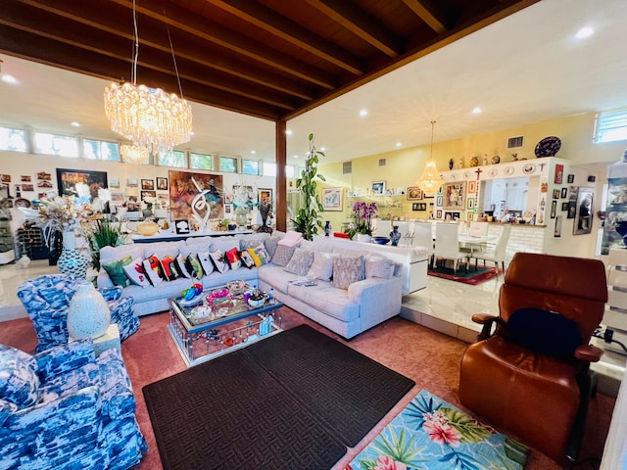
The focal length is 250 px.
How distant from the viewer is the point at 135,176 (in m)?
7.14

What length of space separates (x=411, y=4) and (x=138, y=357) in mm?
3780

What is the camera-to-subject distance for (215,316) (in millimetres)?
2412

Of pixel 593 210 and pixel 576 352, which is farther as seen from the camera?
pixel 593 210

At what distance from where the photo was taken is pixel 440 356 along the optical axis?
237cm

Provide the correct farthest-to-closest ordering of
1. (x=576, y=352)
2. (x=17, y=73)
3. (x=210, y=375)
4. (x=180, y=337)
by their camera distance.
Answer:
(x=17, y=73) > (x=180, y=337) > (x=210, y=375) > (x=576, y=352)

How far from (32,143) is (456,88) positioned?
29.2 feet

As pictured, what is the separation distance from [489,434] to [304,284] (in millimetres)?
2091

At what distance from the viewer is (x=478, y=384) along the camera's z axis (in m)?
1.66

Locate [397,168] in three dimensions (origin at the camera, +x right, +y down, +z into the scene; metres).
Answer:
(2.56, -2.02, 7.70)

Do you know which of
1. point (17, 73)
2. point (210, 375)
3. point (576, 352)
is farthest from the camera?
point (17, 73)

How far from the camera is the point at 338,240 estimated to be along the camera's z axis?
13.1ft

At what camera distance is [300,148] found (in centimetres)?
762

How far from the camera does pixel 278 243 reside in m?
4.21

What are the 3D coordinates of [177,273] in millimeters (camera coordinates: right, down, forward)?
(-1804, 515, 3346)

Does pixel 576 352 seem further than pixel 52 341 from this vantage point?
No

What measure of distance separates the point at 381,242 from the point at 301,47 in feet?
8.55

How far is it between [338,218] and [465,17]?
7.77 metres

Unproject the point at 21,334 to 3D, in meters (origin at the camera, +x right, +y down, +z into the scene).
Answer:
(-3.05, 1.04, 2.62)

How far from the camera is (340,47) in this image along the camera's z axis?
9.23ft

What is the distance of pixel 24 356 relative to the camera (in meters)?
1.33

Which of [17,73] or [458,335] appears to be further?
[17,73]

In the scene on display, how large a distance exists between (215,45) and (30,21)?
1.56 m
